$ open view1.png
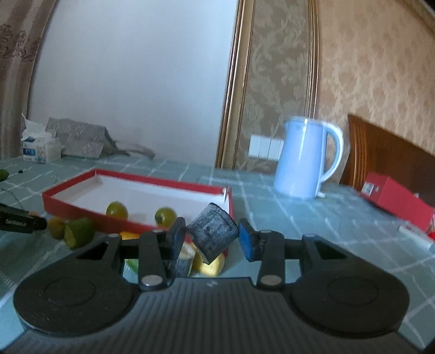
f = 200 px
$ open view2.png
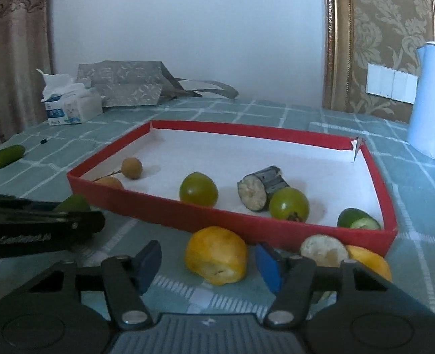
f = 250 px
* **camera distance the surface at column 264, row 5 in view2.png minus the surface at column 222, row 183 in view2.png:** 388 mm
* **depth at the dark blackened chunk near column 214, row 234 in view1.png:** 125 mm
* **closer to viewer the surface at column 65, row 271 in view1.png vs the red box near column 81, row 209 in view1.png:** the surface at column 65, row 271 in view1.png
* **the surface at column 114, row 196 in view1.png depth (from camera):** 373 mm
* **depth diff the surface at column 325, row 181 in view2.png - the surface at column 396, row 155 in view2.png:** -82 mm
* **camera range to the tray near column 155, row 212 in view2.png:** 205 mm
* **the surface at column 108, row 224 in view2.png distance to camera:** 213 mm
